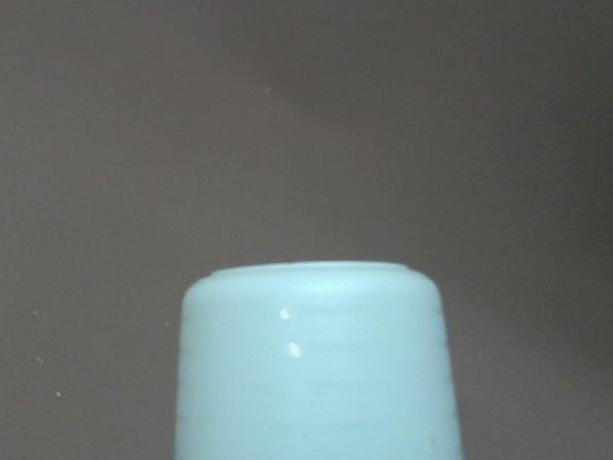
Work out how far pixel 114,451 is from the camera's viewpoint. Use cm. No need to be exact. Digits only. 30
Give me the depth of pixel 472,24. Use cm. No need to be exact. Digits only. 23
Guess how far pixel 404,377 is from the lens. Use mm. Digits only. 101
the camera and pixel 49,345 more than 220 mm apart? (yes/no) yes
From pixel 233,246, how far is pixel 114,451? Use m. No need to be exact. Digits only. 0.13
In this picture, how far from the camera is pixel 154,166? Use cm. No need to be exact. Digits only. 25
